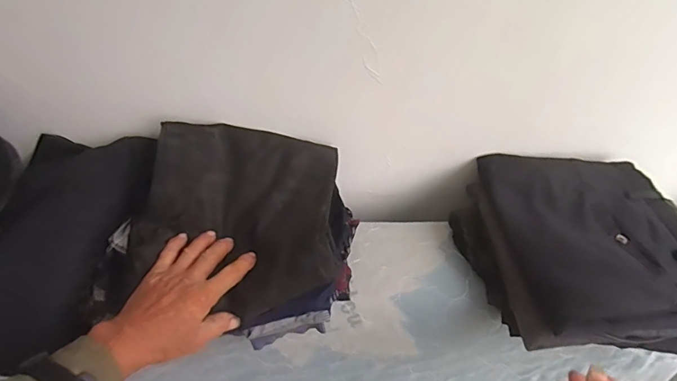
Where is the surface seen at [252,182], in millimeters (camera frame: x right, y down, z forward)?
(-112, -10, 576)

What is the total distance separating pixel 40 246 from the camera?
543 mm

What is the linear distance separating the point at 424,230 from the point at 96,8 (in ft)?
1.715

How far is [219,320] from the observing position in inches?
19.76

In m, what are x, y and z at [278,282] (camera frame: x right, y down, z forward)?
(-0.066, 0.101, 0.489)

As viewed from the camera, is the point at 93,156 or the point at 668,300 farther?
the point at 93,156

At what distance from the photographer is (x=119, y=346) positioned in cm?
41.5

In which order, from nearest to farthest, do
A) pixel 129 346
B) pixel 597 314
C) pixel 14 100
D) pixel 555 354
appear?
pixel 129 346 < pixel 597 314 < pixel 14 100 < pixel 555 354

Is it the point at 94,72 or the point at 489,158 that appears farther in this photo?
the point at 489,158

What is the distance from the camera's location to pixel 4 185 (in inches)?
21.99

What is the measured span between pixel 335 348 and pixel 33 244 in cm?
40.7

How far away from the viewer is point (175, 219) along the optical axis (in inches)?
20.79

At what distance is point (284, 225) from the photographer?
522 millimetres

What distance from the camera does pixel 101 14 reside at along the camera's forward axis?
519mm

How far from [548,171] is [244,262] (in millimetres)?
441

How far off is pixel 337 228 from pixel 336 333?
6.24 inches

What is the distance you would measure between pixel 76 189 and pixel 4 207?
9.0 cm

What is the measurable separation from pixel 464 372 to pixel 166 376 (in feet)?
1.503

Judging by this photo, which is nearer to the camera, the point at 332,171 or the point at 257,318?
the point at 257,318

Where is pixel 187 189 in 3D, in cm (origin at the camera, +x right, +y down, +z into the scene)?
(-18.3, -0.2, 53.9)

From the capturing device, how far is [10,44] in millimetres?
503

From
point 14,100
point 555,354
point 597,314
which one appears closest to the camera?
point 597,314

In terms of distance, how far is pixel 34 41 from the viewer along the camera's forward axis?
0.516 meters
